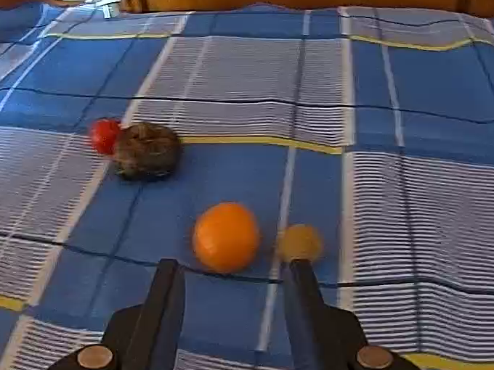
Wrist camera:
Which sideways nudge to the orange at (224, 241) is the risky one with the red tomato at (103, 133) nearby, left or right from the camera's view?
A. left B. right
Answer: A
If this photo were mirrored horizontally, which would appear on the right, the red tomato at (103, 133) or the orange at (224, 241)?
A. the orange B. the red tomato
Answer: B
